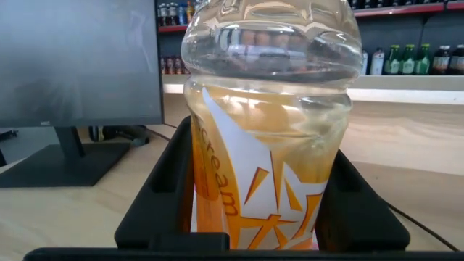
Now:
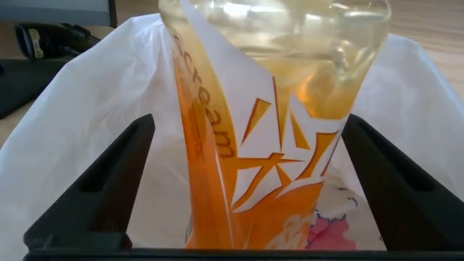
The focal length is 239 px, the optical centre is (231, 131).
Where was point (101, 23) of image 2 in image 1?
[156, 123]
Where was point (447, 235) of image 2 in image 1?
on the gripper
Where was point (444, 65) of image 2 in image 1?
[368, 132]
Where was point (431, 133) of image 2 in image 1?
hidden
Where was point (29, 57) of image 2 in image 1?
[94, 141]
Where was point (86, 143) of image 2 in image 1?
hidden
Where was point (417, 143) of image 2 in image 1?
hidden
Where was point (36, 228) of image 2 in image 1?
on the gripper
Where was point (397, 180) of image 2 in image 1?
on the gripper
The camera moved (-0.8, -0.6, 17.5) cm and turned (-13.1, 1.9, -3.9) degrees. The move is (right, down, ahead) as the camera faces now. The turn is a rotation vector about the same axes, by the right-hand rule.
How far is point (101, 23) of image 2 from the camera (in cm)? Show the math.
In image 1: (156, 123)
Lens distortion: small
Without the rotation = (156, 123) rotated by (13.1, -1.9, 3.9) degrees = (147, 61)
Shift in x = 147 - 101 = 46 px
Pixels from centre = 147 - 231 = -84 px
Depth = (focal length * move right - pixels from centre * move ahead) / shift = (239 * (-0.8) - (-84) * 17.5) / 46 = (-191.2 - (-1470)) / 46 = 1278.8 / 46 = 27.8 cm
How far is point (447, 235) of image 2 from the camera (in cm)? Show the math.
In image 1: it moves with the camera, so can't triangulate
Depth: about 6.2 cm
